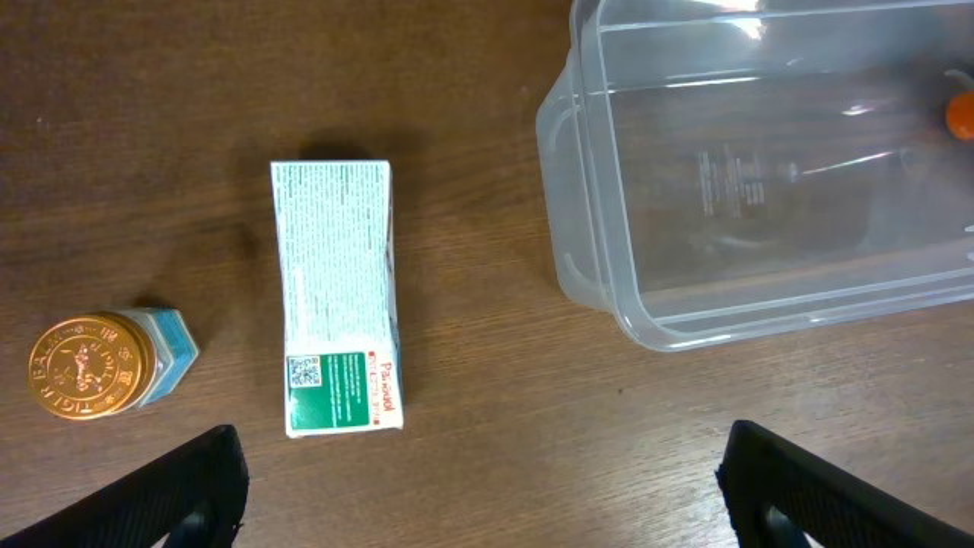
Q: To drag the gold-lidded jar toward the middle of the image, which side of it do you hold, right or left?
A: right
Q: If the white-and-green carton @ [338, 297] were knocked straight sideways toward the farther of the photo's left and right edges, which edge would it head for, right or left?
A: right
